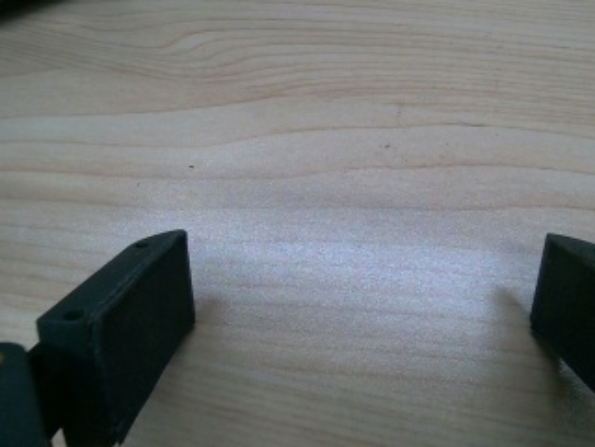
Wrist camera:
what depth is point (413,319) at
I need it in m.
0.131 m or so.
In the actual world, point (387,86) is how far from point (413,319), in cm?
Around 10.2 cm, point to point.
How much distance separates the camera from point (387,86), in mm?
I'd estimate 175 mm.
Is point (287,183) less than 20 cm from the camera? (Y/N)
Y
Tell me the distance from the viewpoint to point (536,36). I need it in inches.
That's 7.2 in.
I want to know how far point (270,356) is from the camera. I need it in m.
About 0.130 m.
